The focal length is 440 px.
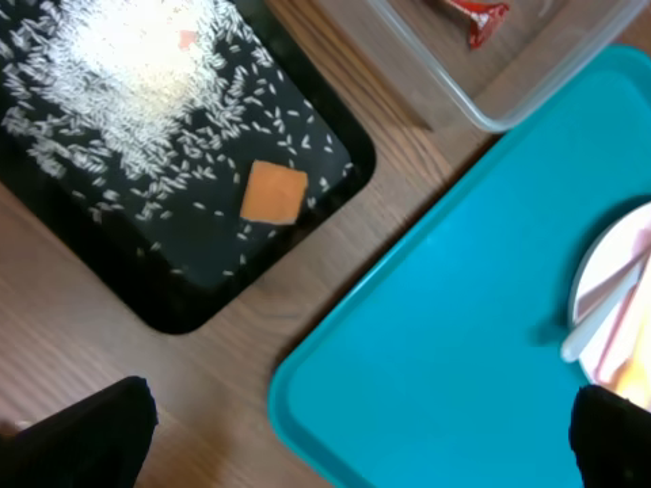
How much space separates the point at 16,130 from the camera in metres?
0.30

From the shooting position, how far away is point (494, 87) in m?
0.33

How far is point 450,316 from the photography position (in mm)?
346

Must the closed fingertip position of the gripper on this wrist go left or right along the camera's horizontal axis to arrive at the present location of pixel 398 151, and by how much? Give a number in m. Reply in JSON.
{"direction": "right", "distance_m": 0.048}

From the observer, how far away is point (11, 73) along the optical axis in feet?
0.97

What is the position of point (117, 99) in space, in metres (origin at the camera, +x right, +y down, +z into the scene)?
(-0.136, -0.095, 0.302)

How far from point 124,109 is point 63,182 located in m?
0.06

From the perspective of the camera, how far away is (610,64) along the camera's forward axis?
330 mm

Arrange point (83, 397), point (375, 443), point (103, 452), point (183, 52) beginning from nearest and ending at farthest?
point (103, 452) → point (183, 52) → point (83, 397) → point (375, 443)

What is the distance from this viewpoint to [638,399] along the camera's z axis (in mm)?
341

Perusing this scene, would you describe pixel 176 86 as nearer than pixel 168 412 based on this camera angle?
Yes

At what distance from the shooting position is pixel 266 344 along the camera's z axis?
1.107ft

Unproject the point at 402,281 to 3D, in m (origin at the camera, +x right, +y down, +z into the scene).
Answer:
(0.060, 0.029, 0.339)

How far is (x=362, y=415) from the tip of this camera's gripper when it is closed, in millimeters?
276

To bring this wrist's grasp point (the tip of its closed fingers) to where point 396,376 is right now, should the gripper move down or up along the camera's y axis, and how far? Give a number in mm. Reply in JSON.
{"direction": "down", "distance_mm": 72}

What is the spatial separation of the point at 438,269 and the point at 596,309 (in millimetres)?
134

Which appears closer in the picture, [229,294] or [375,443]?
[229,294]

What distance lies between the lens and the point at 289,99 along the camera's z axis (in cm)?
31.4

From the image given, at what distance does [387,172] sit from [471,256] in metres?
0.10

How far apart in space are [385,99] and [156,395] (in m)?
0.28

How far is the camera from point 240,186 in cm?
31.8

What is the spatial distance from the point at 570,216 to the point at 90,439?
365 mm

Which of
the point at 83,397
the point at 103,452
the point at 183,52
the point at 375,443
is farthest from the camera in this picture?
the point at 375,443

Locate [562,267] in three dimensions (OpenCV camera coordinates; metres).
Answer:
(0.197, 0.020, 0.350)

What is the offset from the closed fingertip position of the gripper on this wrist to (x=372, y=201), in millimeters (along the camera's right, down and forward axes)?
(29, -66, 237)

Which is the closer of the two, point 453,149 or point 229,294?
point 229,294

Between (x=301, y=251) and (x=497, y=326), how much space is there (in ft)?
0.56
